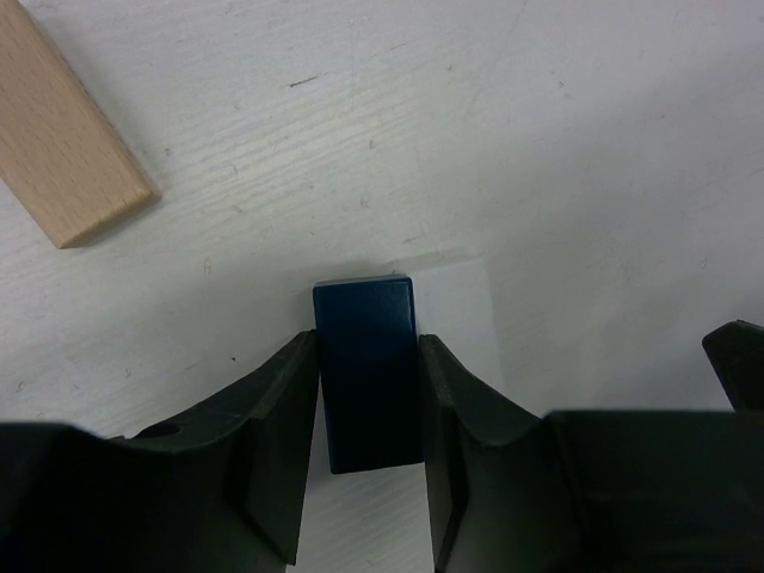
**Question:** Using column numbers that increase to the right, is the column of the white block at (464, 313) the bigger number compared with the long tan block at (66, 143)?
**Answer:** yes

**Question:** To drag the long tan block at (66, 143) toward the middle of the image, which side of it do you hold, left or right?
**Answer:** right

